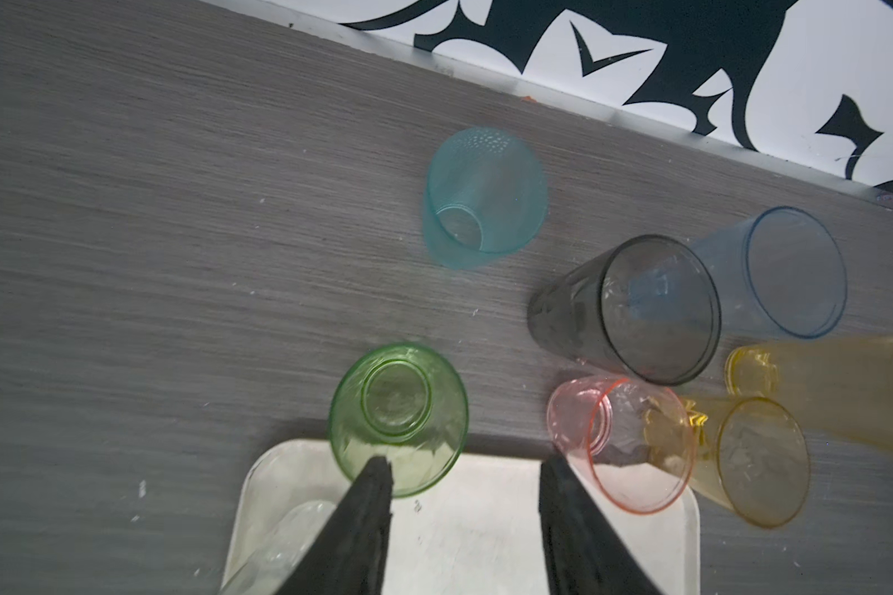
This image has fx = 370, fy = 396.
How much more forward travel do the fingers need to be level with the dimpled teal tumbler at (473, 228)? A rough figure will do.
26 centimetres
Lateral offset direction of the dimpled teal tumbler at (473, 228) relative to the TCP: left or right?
right
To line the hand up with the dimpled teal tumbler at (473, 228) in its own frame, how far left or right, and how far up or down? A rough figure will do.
right 1 centimetre; down 4 centimetres
